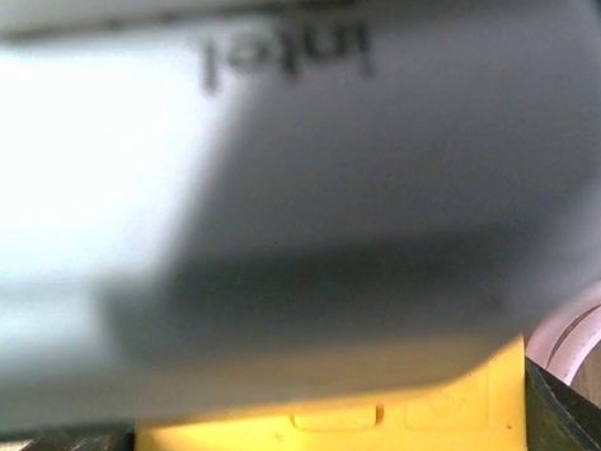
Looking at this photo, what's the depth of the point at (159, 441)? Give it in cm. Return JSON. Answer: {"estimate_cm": 7.5}
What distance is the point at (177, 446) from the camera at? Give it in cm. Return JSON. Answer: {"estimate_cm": 7.4}
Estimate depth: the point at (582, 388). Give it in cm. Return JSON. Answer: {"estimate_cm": 16.0}
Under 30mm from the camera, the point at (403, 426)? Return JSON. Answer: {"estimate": false}
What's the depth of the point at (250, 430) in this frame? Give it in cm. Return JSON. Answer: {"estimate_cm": 7.4}
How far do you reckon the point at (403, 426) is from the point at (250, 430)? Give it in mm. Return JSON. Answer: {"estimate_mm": 23}
